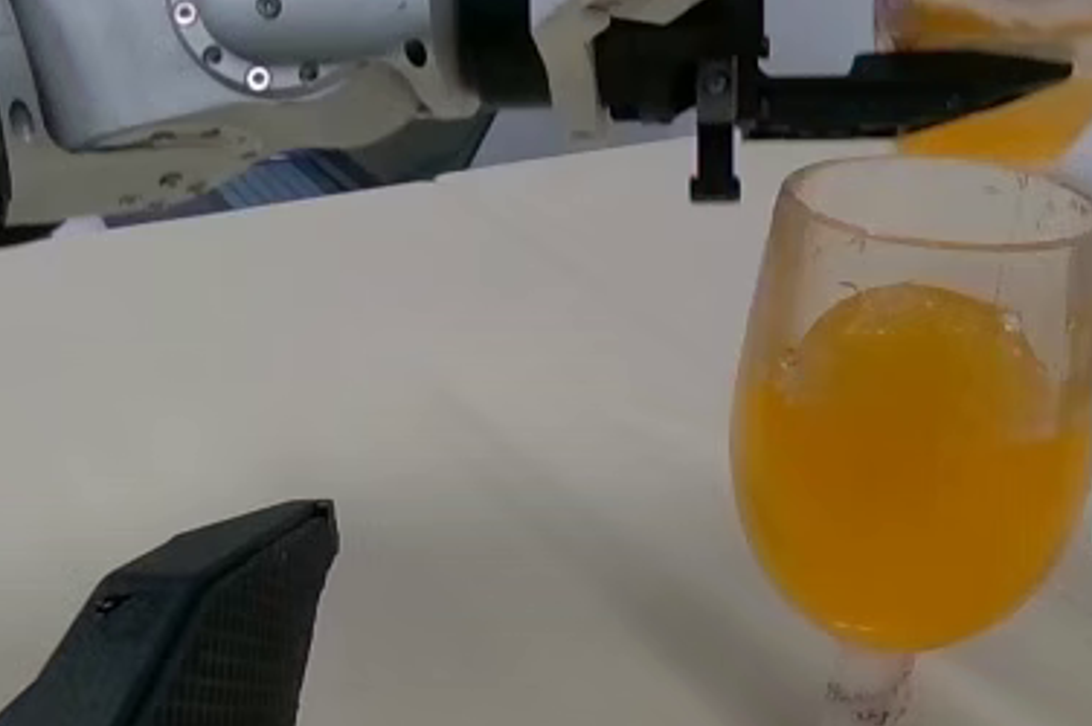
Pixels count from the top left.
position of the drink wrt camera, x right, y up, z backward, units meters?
[0.051, -0.005, -0.189]
